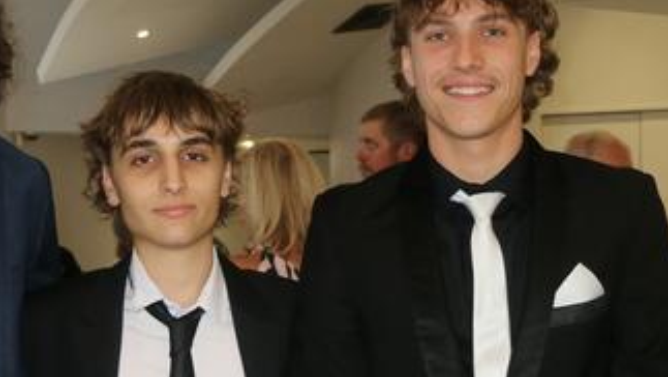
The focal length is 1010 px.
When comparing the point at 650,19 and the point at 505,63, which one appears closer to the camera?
the point at 505,63

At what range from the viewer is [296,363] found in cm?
170

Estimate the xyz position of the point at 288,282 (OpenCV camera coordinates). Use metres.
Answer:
(-0.09, 0.19, 2.02)

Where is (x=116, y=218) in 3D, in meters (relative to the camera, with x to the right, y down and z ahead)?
(-0.55, 0.07, 2.51)

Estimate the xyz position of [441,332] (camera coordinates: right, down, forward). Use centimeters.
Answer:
(17, 22, 159)

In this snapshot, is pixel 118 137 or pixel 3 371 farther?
pixel 118 137

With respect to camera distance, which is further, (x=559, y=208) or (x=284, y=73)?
(x=284, y=73)

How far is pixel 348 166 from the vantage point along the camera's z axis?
41.6 feet

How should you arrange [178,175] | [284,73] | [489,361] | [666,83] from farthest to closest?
[284,73], [666,83], [178,175], [489,361]

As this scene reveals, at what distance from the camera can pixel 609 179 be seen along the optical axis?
5.51 ft

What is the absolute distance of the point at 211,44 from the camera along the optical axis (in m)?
12.5

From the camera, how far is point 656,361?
5.25ft

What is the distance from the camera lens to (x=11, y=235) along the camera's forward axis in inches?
71.1

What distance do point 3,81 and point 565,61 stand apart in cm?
724

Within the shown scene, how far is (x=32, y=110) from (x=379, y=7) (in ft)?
13.8

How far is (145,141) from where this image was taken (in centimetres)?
199

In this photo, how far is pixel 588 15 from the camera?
8745 mm

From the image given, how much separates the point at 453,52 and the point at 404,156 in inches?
91.3

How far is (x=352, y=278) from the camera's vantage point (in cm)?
166

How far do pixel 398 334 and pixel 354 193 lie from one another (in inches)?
10.6

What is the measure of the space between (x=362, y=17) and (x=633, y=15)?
343 cm

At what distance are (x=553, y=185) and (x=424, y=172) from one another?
0.21 meters

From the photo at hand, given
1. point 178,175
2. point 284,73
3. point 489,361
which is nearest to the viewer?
point 489,361
